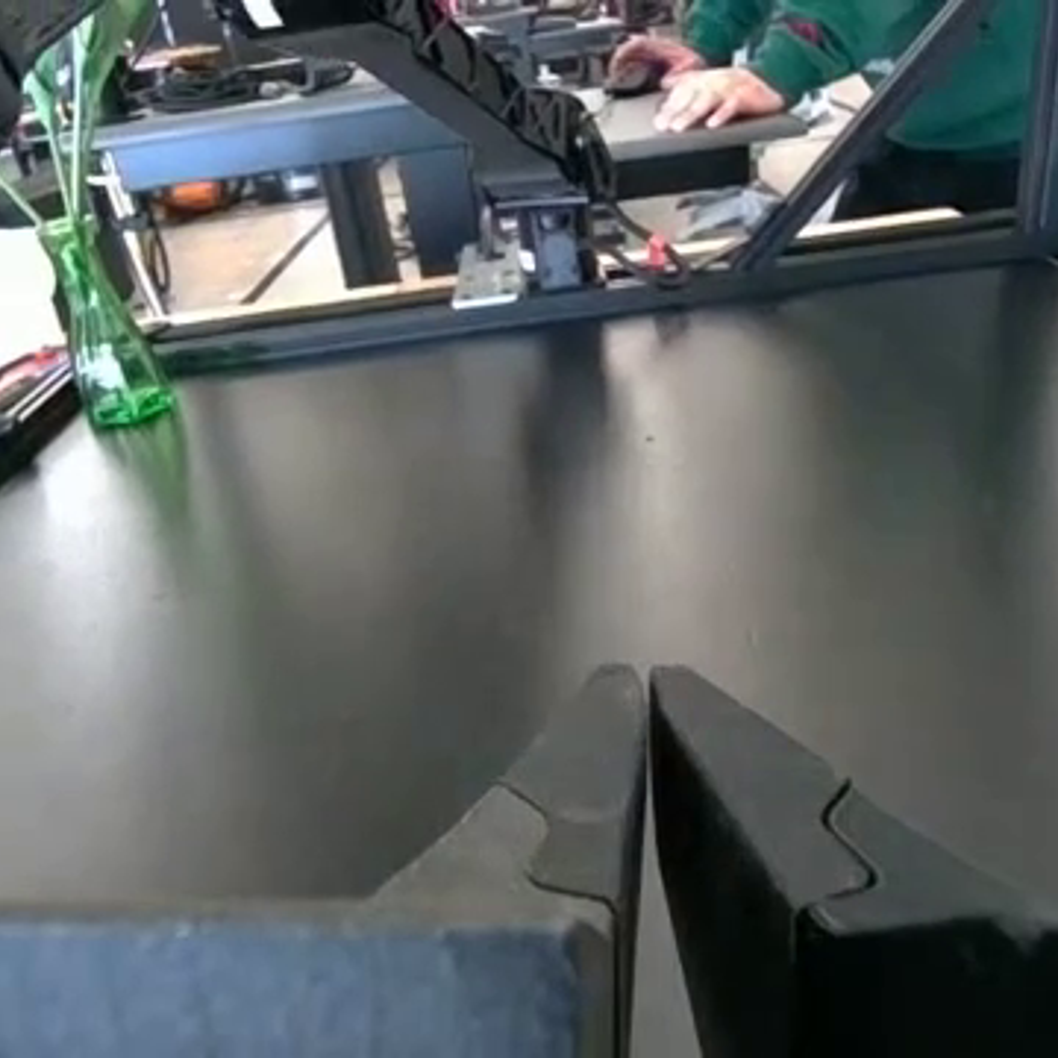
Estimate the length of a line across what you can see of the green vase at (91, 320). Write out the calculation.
Physical size ~ 13.0 cm
Endpoints: (49, 225), (137, 421)
Size in the image = sqrt((137 - 49)**2 + (421 - 225)**2) = 215 px
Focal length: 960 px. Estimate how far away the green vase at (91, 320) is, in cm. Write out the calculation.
Distance = focal length * physical size / size in the image = 960 * 13.0 / 215 = 58.0 cm
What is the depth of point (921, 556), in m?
0.39
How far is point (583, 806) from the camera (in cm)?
7.1
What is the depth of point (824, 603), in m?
0.37
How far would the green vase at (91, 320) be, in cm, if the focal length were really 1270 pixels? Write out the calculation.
Distance = focal length * physical size / size in the image = 1270 * 13.0 / 215 = 76.8 cm
